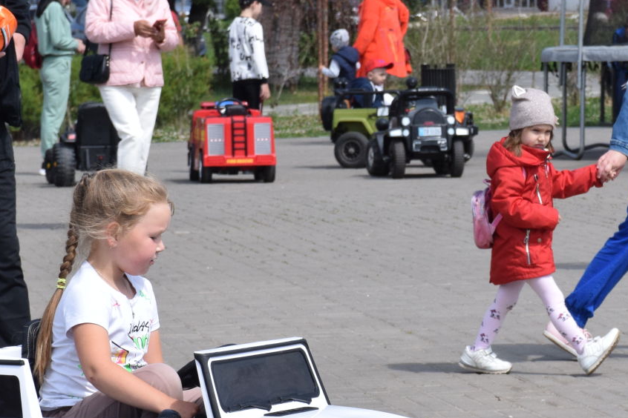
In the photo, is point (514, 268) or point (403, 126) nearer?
point (514, 268)

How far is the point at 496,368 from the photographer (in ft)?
28.8

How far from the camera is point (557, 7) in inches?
1408

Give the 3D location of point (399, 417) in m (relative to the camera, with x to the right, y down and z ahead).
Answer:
(0.22, 0.54, 5.04)

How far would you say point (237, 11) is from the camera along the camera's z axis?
156 ft

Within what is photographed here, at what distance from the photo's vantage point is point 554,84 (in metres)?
35.8

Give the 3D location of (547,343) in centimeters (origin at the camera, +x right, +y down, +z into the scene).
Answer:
(118, 68, 979)

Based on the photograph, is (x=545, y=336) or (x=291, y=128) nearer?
(x=545, y=336)

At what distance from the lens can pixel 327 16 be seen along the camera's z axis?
39.4 m

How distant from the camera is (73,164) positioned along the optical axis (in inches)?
777

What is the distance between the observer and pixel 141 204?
5206mm

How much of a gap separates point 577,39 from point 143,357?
1747cm

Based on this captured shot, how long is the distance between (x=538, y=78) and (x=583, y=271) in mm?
24042

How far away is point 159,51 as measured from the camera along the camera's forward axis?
13853 mm

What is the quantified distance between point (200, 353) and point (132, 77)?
8.95m

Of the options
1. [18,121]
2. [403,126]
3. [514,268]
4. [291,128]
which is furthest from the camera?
[291,128]

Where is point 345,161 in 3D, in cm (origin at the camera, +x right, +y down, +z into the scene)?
(36, -53, 2200)

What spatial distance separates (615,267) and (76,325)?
183 inches

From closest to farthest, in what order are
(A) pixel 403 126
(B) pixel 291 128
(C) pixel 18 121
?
(C) pixel 18 121 → (A) pixel 403 126 → (B) pixel 291 128

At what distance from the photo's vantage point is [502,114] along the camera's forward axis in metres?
29.6

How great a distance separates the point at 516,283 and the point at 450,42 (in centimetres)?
2220

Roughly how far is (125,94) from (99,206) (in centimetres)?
858
